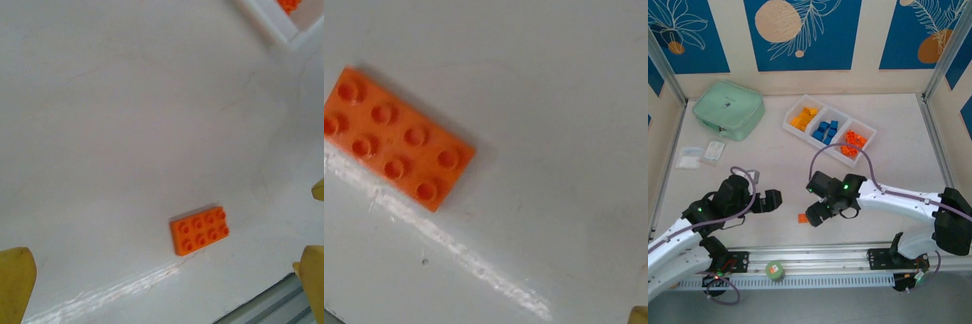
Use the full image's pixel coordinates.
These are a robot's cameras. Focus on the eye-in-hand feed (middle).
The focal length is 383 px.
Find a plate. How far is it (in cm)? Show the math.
Position in the image: (393, 138)
Endpoints: (329, 95), (455, 182)
Size in pixels = √((455 − 329)² + (182 − 95)²) = 153 px
Actual size ≈ 6.3 cm
Depth = focal length × actual size / size in pixels = 383 × 6.3 / 153 = 15.8 cm
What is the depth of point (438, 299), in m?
0.18
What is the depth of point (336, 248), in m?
0.18
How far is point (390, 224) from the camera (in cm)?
17.6
